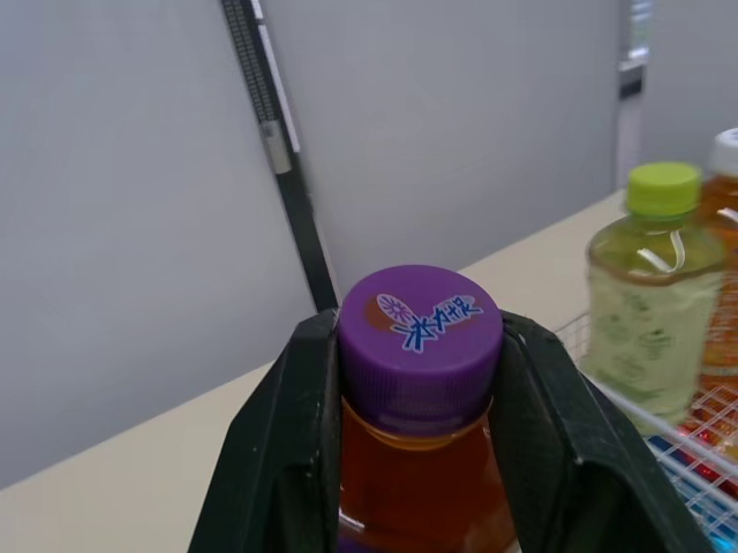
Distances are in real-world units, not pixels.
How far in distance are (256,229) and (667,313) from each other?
0.546 metres

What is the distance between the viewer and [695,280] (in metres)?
0.223

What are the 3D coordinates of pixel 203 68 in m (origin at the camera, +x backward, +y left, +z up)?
(-0.561, 0.208, 0.260)

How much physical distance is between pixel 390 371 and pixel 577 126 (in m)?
0.969

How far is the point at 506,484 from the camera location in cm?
8.0

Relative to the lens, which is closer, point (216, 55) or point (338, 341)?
point (338, 341)

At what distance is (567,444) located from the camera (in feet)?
0.197

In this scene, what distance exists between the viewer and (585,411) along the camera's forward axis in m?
0.064

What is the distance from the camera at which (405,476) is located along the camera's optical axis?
8.8 centimetres

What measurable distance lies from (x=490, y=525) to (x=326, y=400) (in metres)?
0.050

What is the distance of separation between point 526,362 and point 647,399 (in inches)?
9.38

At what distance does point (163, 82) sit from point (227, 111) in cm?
8.2

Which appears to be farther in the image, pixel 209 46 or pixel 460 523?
pixel 209 46

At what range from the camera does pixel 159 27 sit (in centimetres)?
51.1

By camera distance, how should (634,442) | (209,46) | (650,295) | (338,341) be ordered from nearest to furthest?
(634,442)
(338,341)
(650,295)
(209,46)

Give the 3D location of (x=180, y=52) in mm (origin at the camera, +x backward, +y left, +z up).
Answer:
(-535, 226, 268)

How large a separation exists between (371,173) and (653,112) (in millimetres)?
571

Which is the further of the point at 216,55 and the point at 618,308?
the point at 216,55

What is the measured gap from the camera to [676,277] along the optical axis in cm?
22.4

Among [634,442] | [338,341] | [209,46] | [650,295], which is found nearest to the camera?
[634,442]

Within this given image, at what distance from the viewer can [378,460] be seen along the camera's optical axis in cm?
8.9

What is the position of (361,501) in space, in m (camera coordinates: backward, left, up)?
(-0.093, 0.002, -0.046)

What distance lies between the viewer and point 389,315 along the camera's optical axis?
0.085 m
